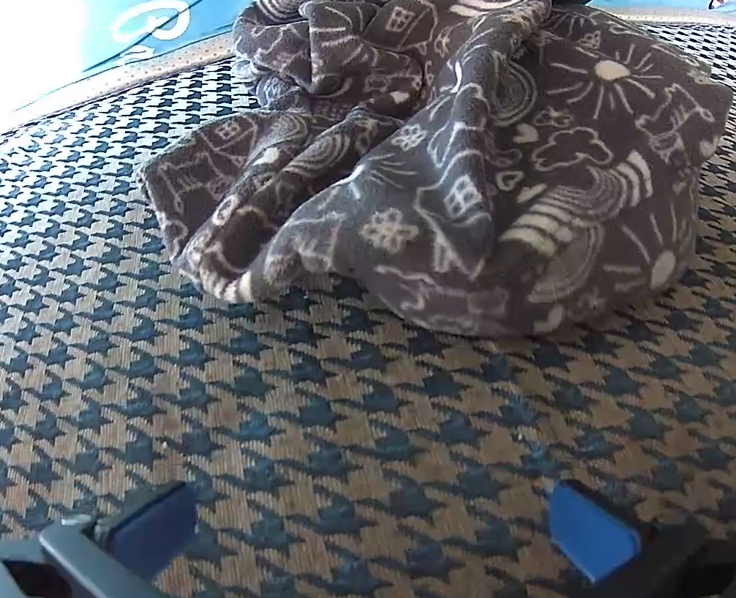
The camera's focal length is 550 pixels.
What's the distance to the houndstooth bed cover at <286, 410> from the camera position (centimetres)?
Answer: about 20 cm
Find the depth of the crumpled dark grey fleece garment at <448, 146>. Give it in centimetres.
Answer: about 19 cm
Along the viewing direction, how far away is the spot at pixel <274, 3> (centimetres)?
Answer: about 30 cm
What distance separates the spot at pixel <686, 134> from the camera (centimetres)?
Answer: about 20 cm
